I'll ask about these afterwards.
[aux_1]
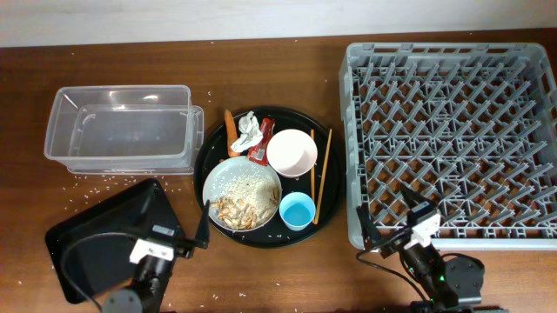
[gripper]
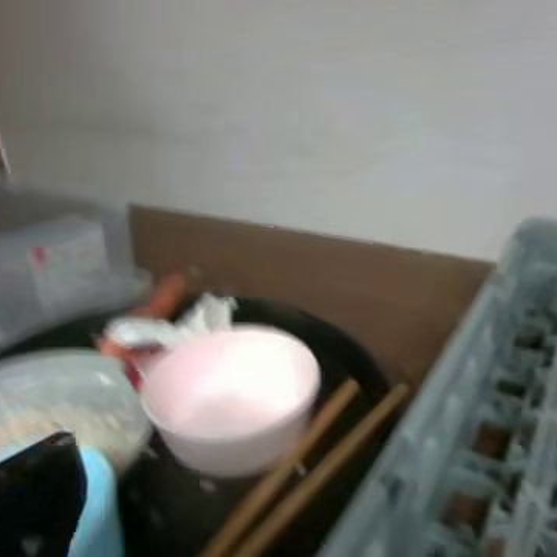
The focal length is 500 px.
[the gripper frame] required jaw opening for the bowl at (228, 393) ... 114 millimeters
